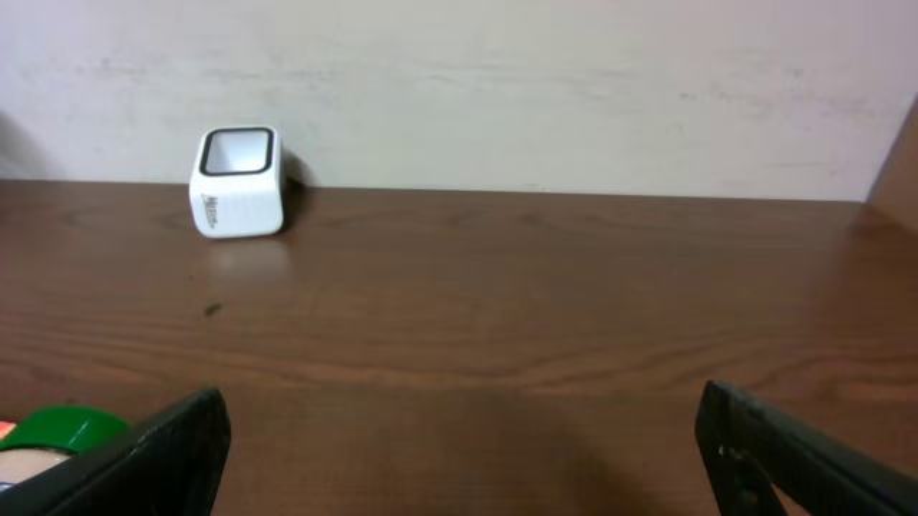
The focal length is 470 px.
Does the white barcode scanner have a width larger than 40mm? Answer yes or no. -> yes
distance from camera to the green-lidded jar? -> 209mm
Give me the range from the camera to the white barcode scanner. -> 468mm
